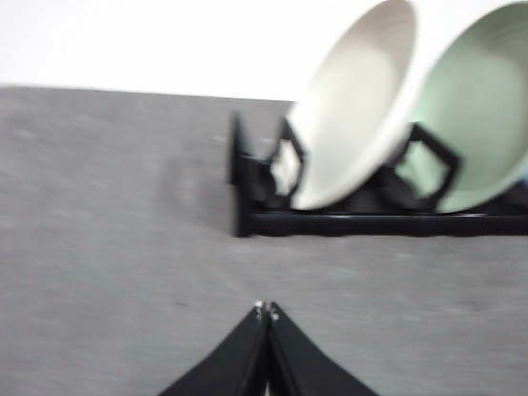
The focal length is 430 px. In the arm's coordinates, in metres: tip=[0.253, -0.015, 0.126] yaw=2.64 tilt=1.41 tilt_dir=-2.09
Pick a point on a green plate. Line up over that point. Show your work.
Green plate: at (493, 114)
Where the gripper would land: below the picture
Offset right in the picture ~ 0.222 m
Offset up in the picture ~ 0.315 m
Picture right, in the arm's axes = (cos(yaw), sin(yaw)) = (cos(2.64), sin(2.64)) = (-0.877, 0.481)
Picture up, in the arm's axes = (-sin(yaw), cos(yaw)) = (-0.481, -0.877)
Move = offset right * picture right + offset up * picture up = 0.222 * (-0.877, 0.481) + 0.315 * (-0.481, -0.877) = (-0.346, -0.169) m
Goal = tip + move = (0.253, -0.015) + (-0.346, -0.169) = (-0.093, -0.184) m
Distance to move = sqrt((-0.346)**2 + (-0.169)**2) = 0.385 m
Lined up before moving (within 0.02 m)? 0.385 >= 0.02, so no
